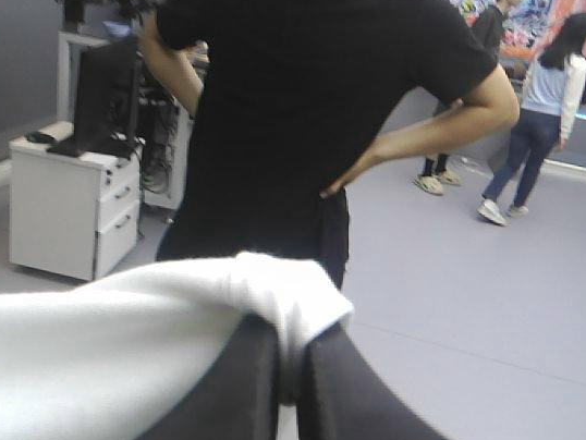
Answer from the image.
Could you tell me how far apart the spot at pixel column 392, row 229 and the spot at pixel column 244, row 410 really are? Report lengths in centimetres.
359.9 centimetres
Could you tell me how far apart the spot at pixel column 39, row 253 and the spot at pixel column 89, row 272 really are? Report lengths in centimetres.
26.7 centimetres
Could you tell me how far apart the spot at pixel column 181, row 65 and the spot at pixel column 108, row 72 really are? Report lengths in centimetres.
130.4 centimetres
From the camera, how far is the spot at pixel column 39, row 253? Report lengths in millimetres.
2674 millimetres
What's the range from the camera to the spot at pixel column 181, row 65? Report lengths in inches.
45.6 inches
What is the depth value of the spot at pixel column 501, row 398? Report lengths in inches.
88.5 inches
